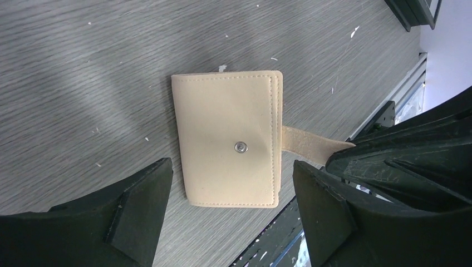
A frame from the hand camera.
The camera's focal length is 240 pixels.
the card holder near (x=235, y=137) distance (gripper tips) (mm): 26
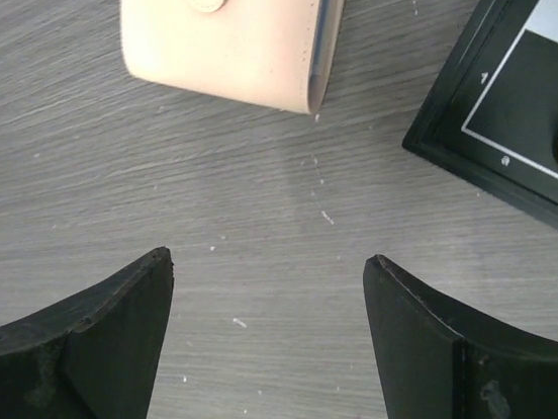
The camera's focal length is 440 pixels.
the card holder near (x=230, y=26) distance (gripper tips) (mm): 110
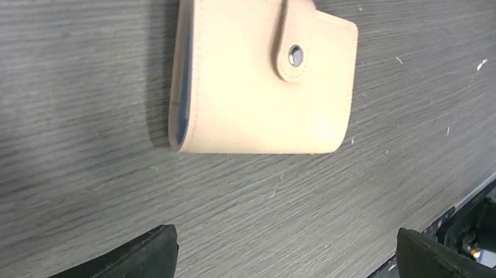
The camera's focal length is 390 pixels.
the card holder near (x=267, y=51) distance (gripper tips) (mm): 85
